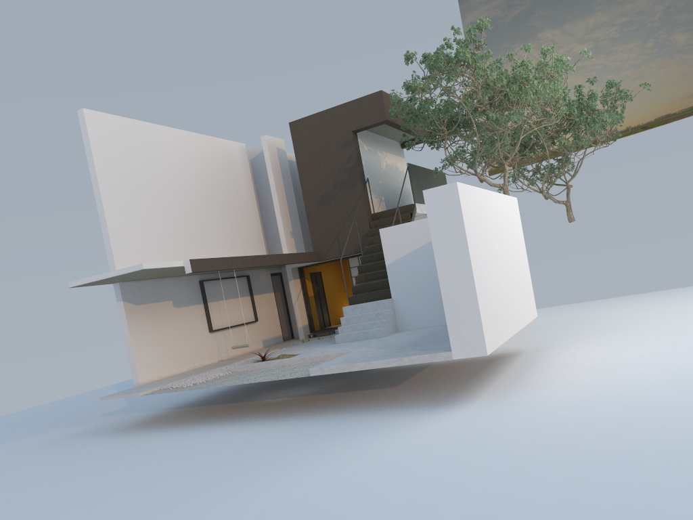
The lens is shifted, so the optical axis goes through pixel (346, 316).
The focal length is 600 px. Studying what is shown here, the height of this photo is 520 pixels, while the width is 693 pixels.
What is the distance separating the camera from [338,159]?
50.5 ft

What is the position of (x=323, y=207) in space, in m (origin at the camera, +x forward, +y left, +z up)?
(15.76, 0.62, 2.87)

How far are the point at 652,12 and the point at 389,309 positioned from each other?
16536mm

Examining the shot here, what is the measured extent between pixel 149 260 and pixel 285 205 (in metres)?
4.99

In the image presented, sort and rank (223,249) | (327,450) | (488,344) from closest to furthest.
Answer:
(327,450) < (488,344) < (223,249)

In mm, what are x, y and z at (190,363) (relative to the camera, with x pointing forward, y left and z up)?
(13876, 3623, -1101)

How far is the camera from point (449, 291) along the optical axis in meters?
8.17

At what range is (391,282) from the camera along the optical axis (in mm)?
12873

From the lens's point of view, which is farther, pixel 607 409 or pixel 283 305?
pixel 283 305

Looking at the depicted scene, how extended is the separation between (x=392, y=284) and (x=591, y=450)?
304 inches

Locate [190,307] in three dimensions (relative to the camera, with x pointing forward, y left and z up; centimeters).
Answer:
(1415, 369, 21)

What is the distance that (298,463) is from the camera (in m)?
6.91

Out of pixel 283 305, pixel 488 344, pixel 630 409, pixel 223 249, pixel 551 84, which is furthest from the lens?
pixel 283 305

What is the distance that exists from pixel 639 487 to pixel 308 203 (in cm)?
1264

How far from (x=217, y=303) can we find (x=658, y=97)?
1736cm

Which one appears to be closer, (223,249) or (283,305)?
(223,249)

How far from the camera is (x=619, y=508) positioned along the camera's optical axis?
13.8 feet

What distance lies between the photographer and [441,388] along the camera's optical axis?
9667mm

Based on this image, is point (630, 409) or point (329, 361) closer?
point (630, 409)

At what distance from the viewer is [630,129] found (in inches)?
872

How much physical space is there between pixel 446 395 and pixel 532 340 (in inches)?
191

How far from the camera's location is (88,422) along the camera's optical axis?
43.9 ft

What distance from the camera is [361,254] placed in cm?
1619
